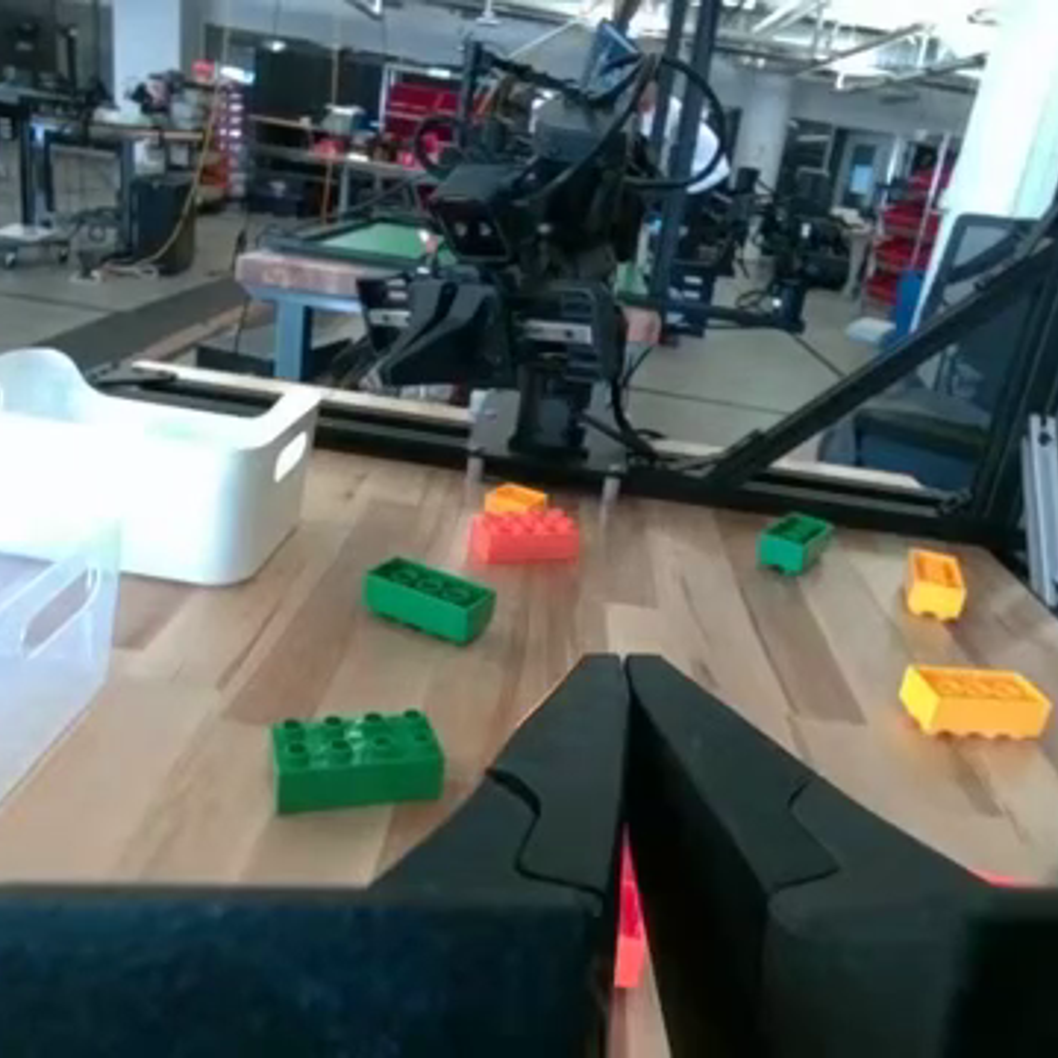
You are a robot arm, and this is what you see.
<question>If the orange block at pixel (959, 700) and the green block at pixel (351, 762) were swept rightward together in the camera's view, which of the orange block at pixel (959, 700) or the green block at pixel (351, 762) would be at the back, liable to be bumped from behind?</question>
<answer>the green block</answer>
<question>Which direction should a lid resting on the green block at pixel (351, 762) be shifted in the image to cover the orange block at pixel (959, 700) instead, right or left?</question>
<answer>right</answer>
